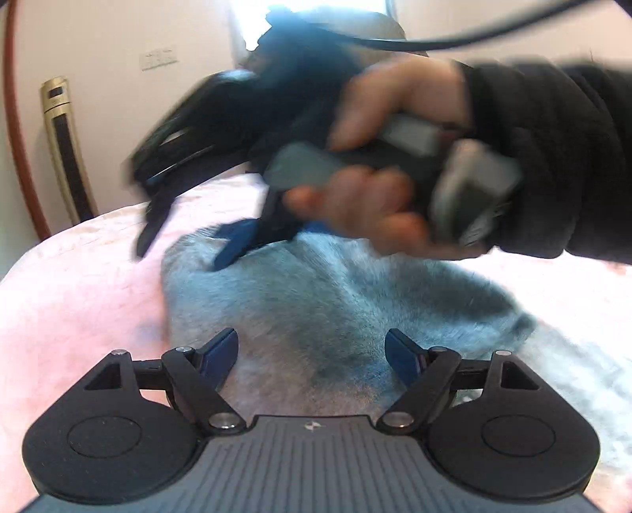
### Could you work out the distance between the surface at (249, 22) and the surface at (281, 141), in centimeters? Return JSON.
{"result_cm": 151.0}

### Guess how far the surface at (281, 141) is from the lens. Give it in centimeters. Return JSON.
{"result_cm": 13.9}

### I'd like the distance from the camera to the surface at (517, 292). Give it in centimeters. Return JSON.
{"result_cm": 19.8}

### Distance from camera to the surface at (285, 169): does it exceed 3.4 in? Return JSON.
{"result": true}

